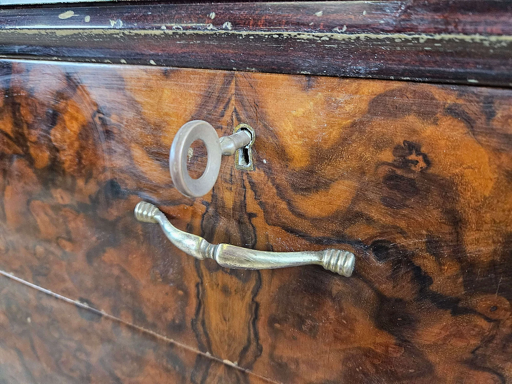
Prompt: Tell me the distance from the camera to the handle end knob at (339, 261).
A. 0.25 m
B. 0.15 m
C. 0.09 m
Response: A. 0.25 m

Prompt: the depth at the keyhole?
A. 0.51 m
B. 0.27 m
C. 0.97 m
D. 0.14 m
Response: B. 0.27 m

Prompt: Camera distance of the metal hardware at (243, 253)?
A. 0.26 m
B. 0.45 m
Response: A. 0.26 m

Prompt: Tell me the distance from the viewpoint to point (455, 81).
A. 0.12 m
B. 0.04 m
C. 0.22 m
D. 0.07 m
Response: C. 0.22 m

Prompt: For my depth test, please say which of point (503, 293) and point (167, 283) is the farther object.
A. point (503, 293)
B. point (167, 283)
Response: B. point (167, 283)

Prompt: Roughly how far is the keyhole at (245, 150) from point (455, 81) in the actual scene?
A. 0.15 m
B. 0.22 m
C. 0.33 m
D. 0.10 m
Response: D. 0.10 m

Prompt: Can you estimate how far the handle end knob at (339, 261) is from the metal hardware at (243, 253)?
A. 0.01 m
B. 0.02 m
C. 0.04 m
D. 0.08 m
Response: C. 0.04 m

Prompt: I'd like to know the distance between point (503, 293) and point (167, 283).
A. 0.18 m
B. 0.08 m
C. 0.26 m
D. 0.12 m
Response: A. 0.18 m

